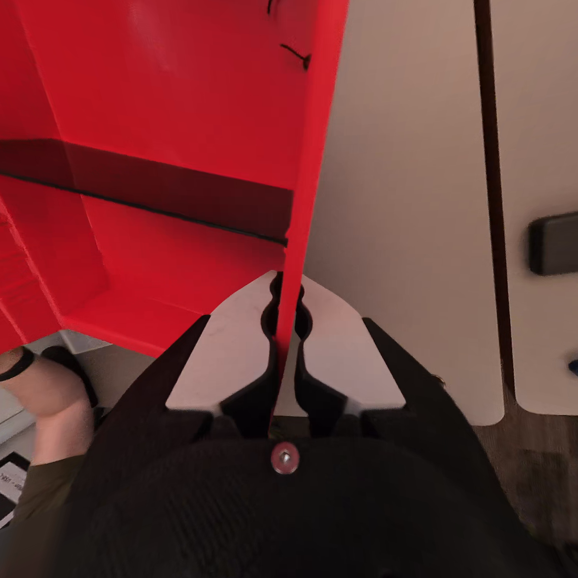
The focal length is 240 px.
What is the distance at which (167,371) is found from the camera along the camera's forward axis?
2.89 inches

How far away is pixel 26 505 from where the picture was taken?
0.470 m

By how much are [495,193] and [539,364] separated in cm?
21.6

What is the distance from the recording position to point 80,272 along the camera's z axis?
21.1 cm

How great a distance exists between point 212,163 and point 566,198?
32.8cm

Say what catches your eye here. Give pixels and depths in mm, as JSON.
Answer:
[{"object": "black strip", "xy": [156, 210], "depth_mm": 98}, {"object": "red bin", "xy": [156, 94], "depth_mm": 143}, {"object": "white table", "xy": [406, 156], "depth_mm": 250}, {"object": "dark grey block", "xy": [553, 247], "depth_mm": 243}]

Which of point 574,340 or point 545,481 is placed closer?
point 574,340

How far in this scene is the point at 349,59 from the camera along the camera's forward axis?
241 millimetres

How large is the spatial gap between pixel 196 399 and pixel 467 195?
29.8cm

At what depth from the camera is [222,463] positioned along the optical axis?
0.049m

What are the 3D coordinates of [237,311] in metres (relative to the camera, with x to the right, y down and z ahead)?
(-0.021, 0.009, 0.099)

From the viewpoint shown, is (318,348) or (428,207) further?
(428,207)

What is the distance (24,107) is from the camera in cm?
15.3

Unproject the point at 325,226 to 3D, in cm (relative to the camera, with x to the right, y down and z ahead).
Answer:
(4.5, -7.8, 30.0)

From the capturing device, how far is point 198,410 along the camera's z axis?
6.3 centimetres

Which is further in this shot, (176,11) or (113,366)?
(113,366)

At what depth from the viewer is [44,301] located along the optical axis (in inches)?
7.71

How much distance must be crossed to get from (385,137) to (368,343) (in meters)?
0.253
